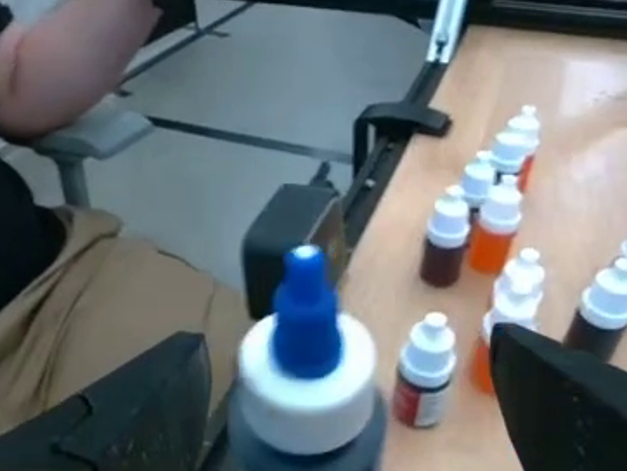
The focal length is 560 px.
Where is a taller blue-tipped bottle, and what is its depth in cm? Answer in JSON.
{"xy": [309, 418], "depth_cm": 10.3}
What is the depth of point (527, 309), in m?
0.19
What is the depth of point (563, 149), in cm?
35.6
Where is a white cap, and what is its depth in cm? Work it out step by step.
Location: (428, 357)
Endpoints: (402, 349), (454, 349)
Apparent span = 454 - 402 = 52 px
Physical span: about 1.7 cm
Depth = focal length * physical span / apparent span = 560 * 1.7 / 52 = 18.3 cm
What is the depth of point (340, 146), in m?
1.95
